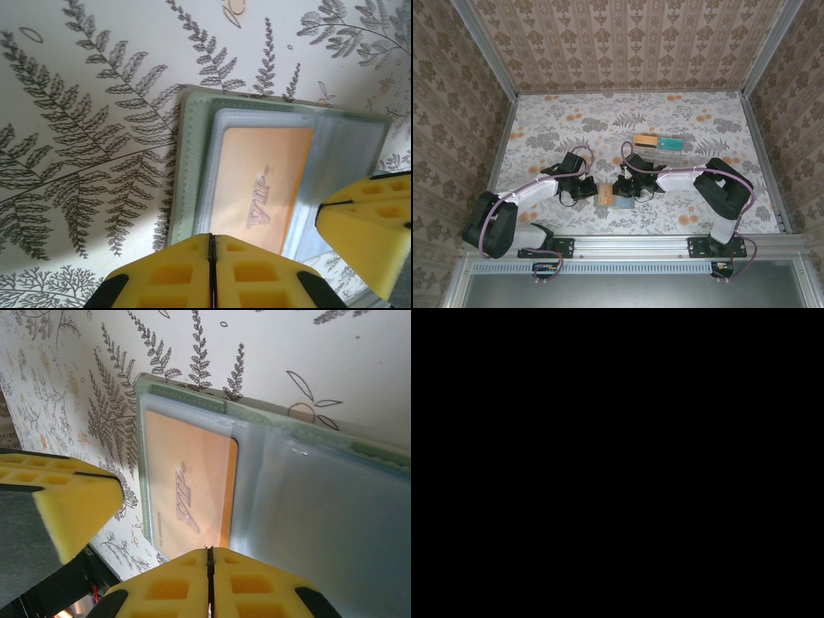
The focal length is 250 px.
1. What's the range from the camera to the tan-orange credit card near (263, 179), in centimeters? Tell me briefly.
Maybe 12.2 cm.
2. Give the depth of point (279, 56) relative to the camera. Report lengths in centimeters. Tell me briefly.
11.1 cm, roughly.
3. What is the depth value of point (331, 48), in centimeters? Tell me briefly.
Depth: 12.6 cm.
4. Which lies at a shorter distance from the camera: point (365, 107) or point (219, 82)? Answer in a sentence.
That would be point (219, 82).
5. Give me the range from the camera to point (370, 95). Report lengths in centimeters. Tell me briefly.
15.9 cm.
